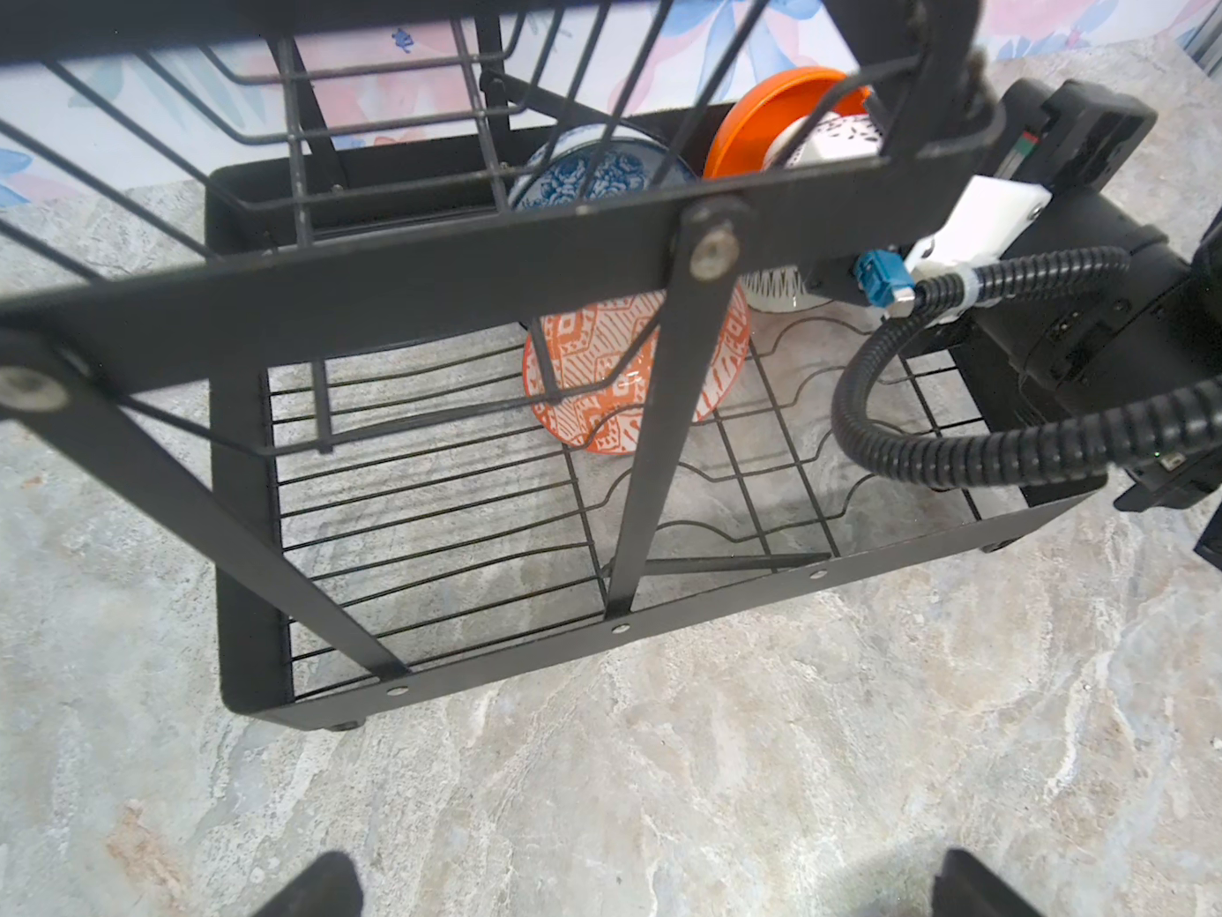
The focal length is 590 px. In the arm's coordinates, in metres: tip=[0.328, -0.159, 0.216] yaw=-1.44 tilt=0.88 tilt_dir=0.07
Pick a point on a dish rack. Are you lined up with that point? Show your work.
Dish rack: pixel (434, 553)
Spot straight below the gripper: (610, 843)
Error right in the image ≈ -0.098 m
Error up in the image ≈ 0.135 m
Image right, in the arm's axes = (cos(yaw), sin(yaw)) = (cos(-1.44), sin(-1.44)) = (0.130, -0.991)
Image up, in the arm's axes = (-sin(yaw), cos(yaw)) = (0.991, 0.130)
Move = error right × image right + error up × image up = -0.098 × (0.130, -0.991) + 0.135 × (0.991, 0.130) = (0.121, 0.115) m
Goal = tip + move = (0.328, -0.159) + (0.121, 0.115) = (0.449, -0.044) m
Length of the move = √(0.121² + 0.115²) = 0.167 m
Lined up (within 0.02 m)? 0.167 ≥ 0.02, so no
